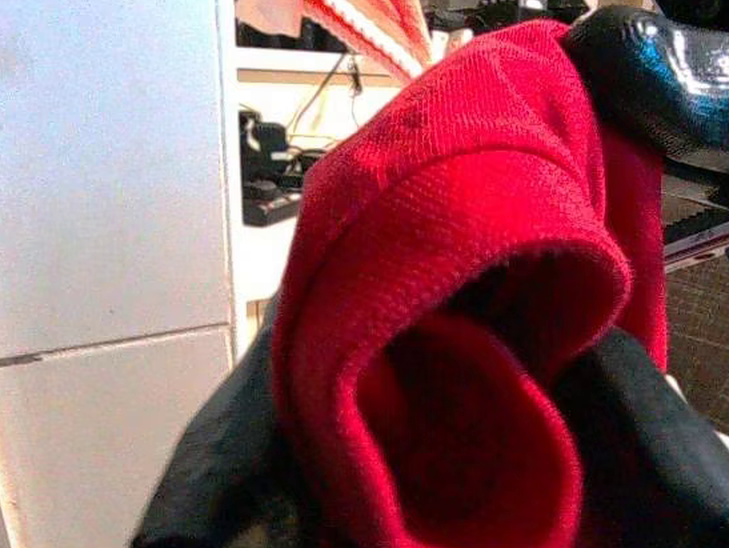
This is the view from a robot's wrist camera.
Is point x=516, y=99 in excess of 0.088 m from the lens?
No

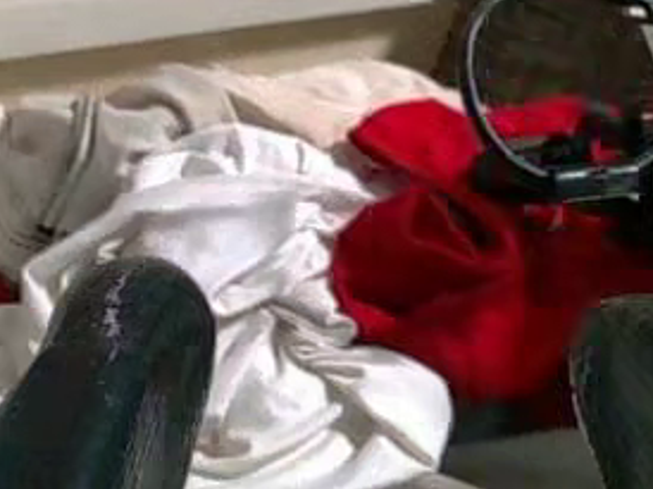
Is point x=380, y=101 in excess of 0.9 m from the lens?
No

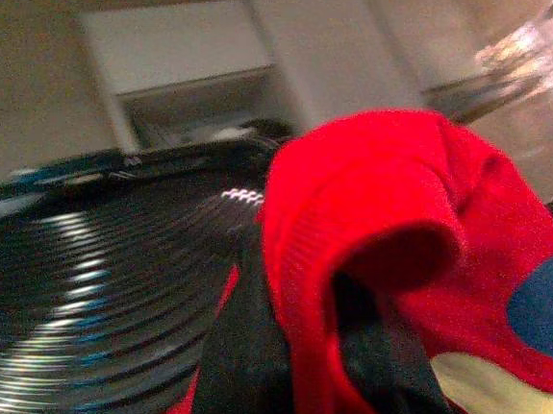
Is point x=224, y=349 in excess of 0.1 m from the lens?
No

